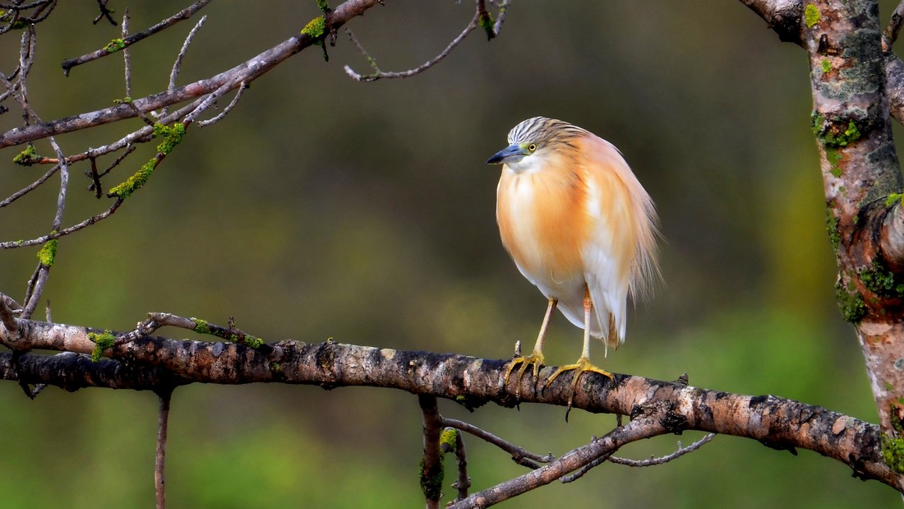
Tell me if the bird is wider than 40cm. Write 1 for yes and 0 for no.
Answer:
0
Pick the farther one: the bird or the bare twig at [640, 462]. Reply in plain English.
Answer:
the bird
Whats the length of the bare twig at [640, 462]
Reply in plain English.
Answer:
It's 15cm long.
